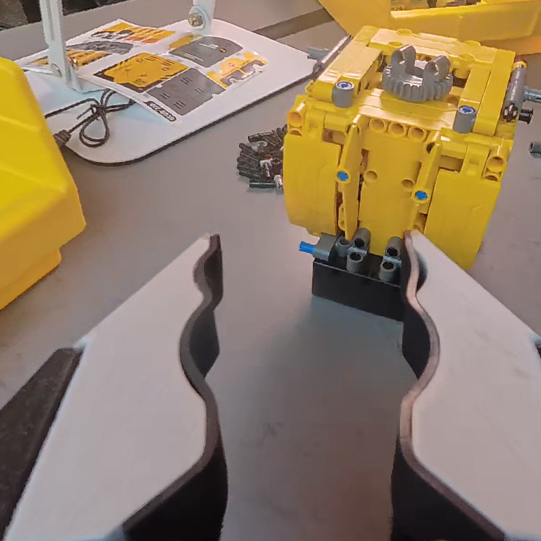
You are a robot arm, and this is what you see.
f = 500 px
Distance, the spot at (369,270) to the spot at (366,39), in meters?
0.107 m
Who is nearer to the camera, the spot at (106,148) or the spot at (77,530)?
The spot at (77,530)
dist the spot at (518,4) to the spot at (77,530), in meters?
0.487 m
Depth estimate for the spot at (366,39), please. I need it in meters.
0.230 m
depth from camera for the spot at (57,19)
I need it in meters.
0.358 m
